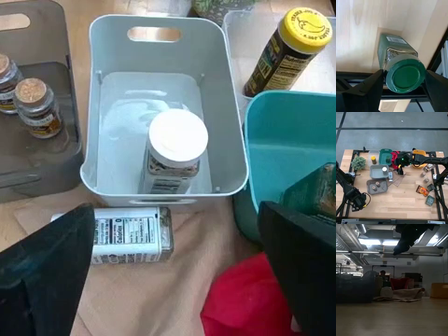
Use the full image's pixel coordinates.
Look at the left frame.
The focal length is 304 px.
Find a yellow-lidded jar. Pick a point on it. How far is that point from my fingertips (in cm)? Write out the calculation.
Where the fingertips would meet: at (174, 220), depth ≈ 10.9 cm
Yellow-lidded jar: at (286, 51), depth ≈ 29.8 cm
Ahead = object depth - fingertip depth = 29.8 - 10.9 = 18.9 cm
Right of the fingertips ≈ 13.0 cm
Down from the fingertips ≈ -13.4 cm
Distance = √(ahead² + right² + down²) = √(18.9² + 13.0² + (-13.4)²) = 26.6 cm
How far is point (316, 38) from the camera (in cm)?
28.1
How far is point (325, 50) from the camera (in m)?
0.413
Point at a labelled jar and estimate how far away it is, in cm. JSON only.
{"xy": [126, 236], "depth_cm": 26.1}
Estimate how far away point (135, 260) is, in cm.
27.3
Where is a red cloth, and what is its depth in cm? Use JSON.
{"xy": [248, 299], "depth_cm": 25.9}
